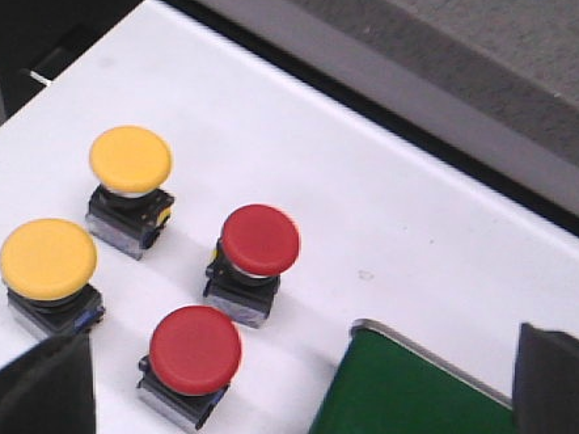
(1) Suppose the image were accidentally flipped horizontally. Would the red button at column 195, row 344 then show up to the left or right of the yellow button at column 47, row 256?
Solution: left
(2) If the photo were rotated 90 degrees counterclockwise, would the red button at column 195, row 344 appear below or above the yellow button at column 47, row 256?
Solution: above
